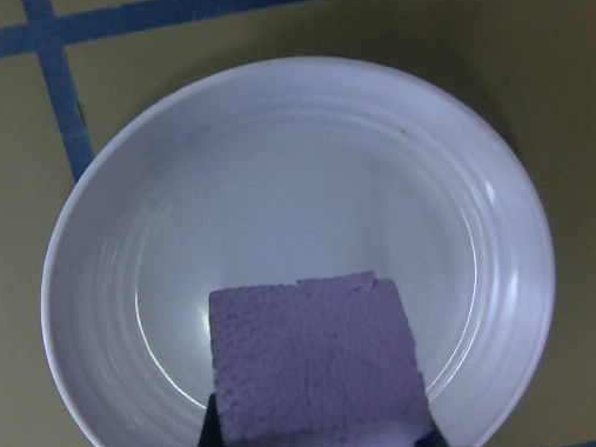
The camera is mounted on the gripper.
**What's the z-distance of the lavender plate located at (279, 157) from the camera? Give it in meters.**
0.213 meters

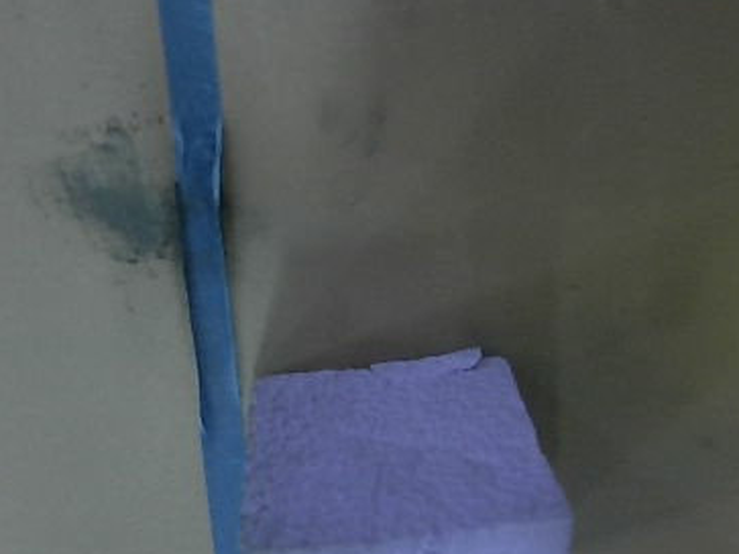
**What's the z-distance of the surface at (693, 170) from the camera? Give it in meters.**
0.197 meters

